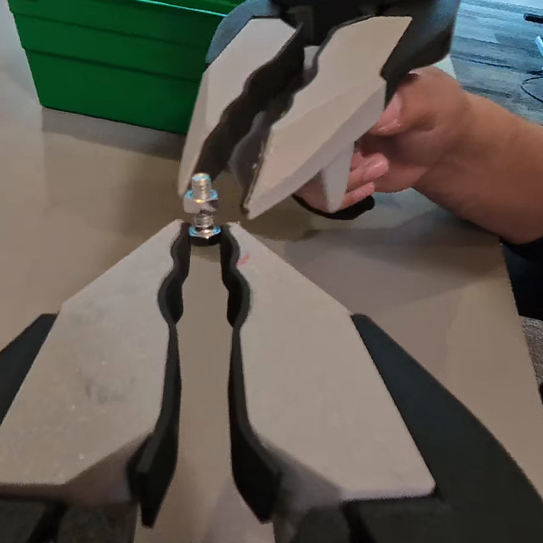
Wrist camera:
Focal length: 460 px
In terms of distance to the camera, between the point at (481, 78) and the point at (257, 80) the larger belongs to the point at (481, 78).
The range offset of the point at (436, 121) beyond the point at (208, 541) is 7.9 centimetres.
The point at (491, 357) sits 28.2 centimetres from the camera.
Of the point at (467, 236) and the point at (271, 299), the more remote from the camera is the point at (467, 236).
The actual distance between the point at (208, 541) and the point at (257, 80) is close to 18.0 centimetres.
